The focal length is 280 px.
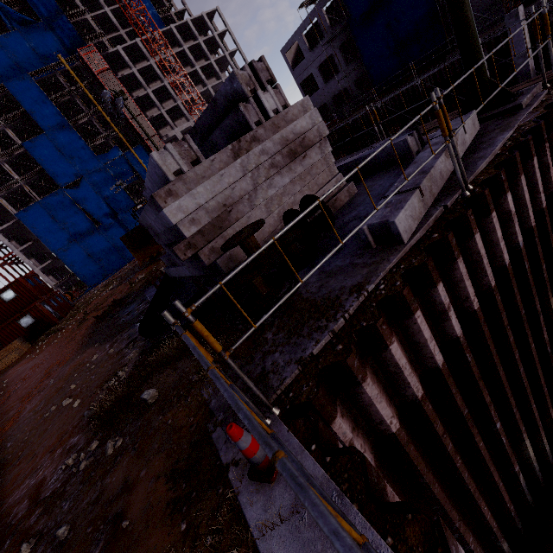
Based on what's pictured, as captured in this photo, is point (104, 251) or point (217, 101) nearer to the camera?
point (217, 101)

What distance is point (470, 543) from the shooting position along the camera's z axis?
4.12 metres

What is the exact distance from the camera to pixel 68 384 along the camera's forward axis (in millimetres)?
7043

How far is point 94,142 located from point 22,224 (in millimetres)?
19682

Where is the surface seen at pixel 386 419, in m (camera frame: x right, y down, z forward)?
(1.18, 1.54, 2.97)

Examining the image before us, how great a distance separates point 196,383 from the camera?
12.2ft

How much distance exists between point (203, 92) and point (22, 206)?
41875 mm

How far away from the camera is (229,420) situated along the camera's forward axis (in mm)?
2826

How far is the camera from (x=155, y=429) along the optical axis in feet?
11.0

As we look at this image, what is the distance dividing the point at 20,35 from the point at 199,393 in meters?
73.0

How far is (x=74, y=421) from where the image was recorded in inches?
202

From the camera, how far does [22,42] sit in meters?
46.5

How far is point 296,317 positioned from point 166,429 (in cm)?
206

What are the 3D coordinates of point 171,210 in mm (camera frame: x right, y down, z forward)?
(-1801, -1134, 4742)

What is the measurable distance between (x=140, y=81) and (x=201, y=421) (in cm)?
6869

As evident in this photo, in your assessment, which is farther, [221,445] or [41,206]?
[41,206]

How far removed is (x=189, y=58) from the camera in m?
57.5

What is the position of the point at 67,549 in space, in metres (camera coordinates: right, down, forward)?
(-2.01, 2.63, 2.66)

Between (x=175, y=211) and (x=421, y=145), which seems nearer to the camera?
(x=175, y=211)

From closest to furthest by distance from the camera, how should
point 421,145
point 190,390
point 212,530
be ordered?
1. point 212,530
2. point 190,390
3. point 421,145

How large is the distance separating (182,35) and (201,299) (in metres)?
80.7

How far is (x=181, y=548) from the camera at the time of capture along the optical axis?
207 centimetres

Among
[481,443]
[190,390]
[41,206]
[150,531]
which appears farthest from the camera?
[41,206]
